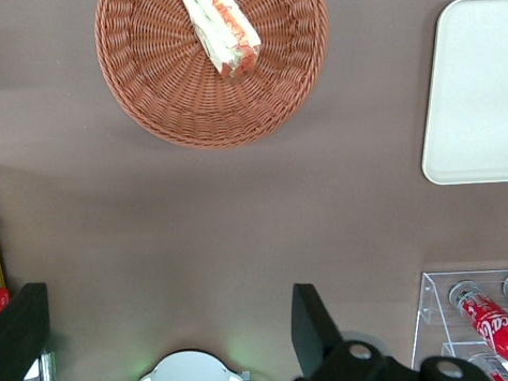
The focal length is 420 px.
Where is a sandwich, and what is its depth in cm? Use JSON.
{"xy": [219, 22], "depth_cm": 46.6}
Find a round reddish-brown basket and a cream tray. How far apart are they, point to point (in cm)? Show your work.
Round reddish-brown basket: at (136, 75), depth: about 56.9 cm
Cream tray: at (491, 86), depth: about 58.6 cm
Offset across the image: about 50.0 cm
Depth offset = 58.6 - 56.9 = 1.7 cm
Straight-line distance = sqrt(offset across the image^2 + depth offset^2) = sqrt(50.0^2 + 1.7^2) = 50.0 cm
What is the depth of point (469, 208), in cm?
64.5
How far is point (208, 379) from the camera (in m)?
0.680
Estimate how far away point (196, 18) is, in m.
0.486
